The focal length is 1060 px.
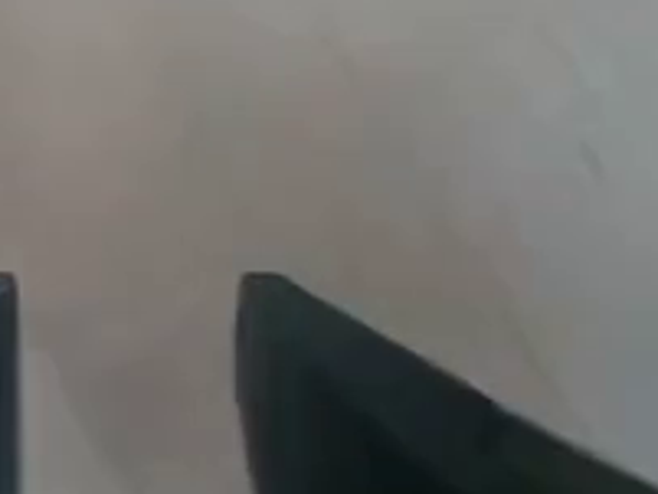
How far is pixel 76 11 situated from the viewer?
0.384 ft

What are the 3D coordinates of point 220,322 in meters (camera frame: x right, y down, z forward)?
(-0.012, 0.008, 0.121)

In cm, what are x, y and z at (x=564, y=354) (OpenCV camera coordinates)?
(2.3, 1.1, 12.1)

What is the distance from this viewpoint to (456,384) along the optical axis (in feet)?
0.275

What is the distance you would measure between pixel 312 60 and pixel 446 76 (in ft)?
0.046

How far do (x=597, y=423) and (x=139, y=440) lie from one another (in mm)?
48

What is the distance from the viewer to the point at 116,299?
4.74 inches

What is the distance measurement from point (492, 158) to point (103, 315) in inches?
1.80

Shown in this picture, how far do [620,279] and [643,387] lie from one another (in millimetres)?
11

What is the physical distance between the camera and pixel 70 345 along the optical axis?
121 millimetres

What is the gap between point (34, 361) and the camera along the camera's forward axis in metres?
0.121

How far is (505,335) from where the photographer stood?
12.1cm

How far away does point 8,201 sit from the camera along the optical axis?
0.391ft

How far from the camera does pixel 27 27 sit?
0.384 ft

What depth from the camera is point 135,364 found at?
12.1 centimetres

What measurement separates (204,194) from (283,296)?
2.2cm

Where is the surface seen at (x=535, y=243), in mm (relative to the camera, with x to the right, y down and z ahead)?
(20, -1, 120)

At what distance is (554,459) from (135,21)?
2.66 inches
